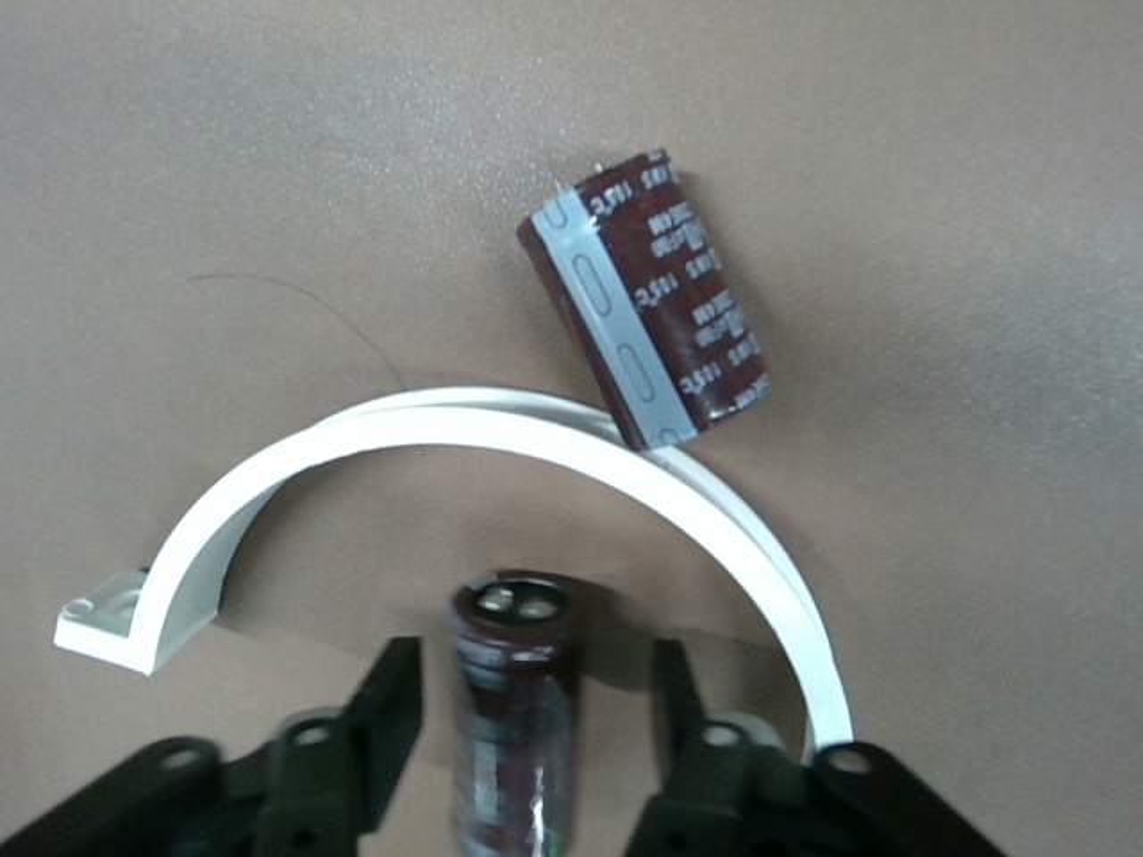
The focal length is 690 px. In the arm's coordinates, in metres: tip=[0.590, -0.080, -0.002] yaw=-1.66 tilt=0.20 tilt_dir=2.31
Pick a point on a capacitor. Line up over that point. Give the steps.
Capacitor: pixel (518, 620)
Where the gripper would land: (533, 697)
Offset right in the image ≈ -0.001 m
Offset up in the image ≈ 0.028 m
Image right, in the arm's axes = (cos(yaw), sin(yaw)) = (cos(-1.66), sin(-1.66)) = (-0.089, -0.996)
Image up, in the arm's axes = (-sin(yaw), cos(yaw)) = (0.996, -0.089)
Move = offset right · image right + offset up · image up = -0.001 · (-0.089, -0.996) + 0.028 · (0.996, -0.089) = (0.028, -0.001) m
New position = tip + move = (0.590, -0.080) + (0.028, -0.001) = (0.618, -0.081) m
Length of the move = √(0.028² + (-0.001)²) = 0.028 m
Lined up already (within 0.02 m)? 0.028 ≥ 0.02, so no
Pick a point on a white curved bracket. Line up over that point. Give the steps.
White curved bracket: pixel (133, 624)
Where the gripper would land: (533, 697)
Offset right in the image ≈ -0.088 m
Offset up in the image ≈ 0.024 m
Image right, in the arm's axes = (cos(yaw), sin(yaw)) = (cos(-1.66), sin(-1.66)) = (-0.089, -0.996)
Image up, in the arm's axes = (-sin(yaw), cos(yaw)) = (0.996, -0.089)
Move = offset right · image right + offset up · image up = -0.088 · (-0.089, -0.996) + 0.024 · (0.996, -0.089) = (0.032, 0.086) m
New position = tip + move = (0.590, -0.080) + (0.032, 0.086) = (0.622, 0.006) m
Length of the move = √(0.032² + 0.086²) = 0.092 m
Lined up already (within 0.02 m)? 0.092 ≥ 0.02, so no
